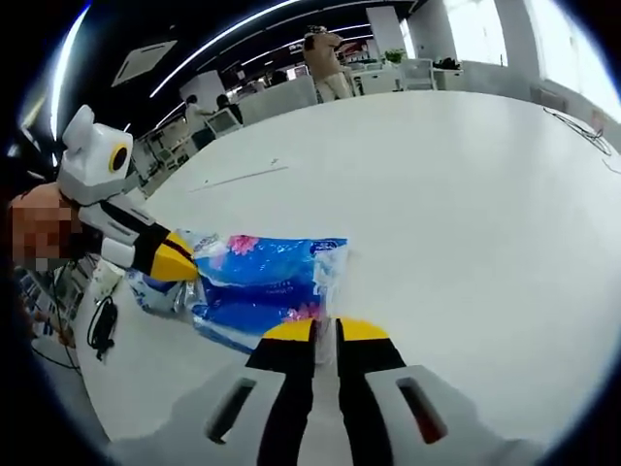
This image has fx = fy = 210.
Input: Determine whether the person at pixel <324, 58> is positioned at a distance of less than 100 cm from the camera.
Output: No.
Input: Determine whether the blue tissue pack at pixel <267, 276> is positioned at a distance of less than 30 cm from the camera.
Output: Yes.
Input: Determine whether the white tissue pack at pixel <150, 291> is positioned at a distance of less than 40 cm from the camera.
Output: Yes.
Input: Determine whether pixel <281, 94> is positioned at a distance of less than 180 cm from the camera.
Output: Yes.
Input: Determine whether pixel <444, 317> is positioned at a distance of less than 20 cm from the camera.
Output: Yes.
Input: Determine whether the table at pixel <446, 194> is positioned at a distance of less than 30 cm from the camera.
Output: Yes.
